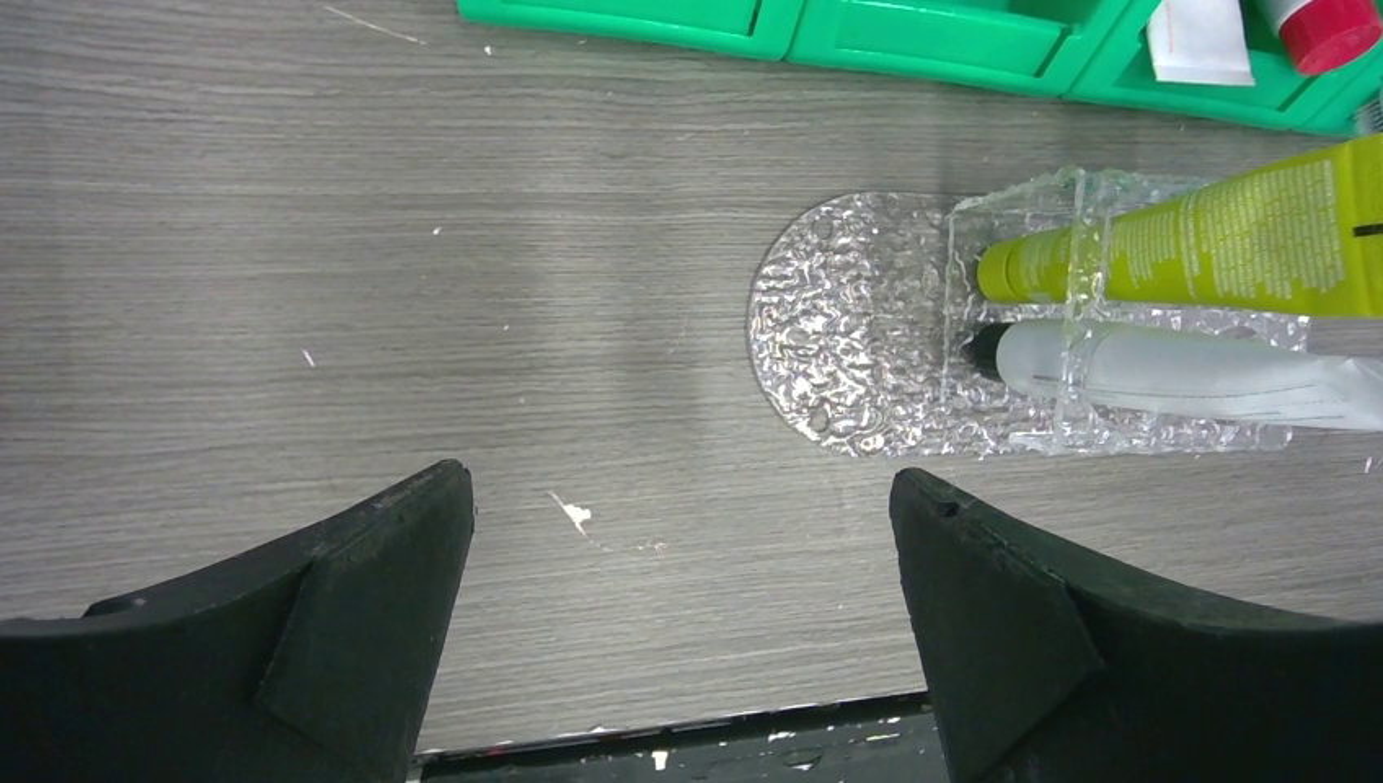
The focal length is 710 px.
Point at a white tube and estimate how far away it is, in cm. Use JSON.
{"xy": [1175, 372], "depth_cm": 21.5}
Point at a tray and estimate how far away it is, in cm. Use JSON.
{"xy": [832, 343], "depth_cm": 31.1}
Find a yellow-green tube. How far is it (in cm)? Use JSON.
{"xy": [1240, 245], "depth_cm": 20.2}
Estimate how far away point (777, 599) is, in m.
0.320
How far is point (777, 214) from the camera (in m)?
0.302
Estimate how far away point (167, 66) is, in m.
0.252
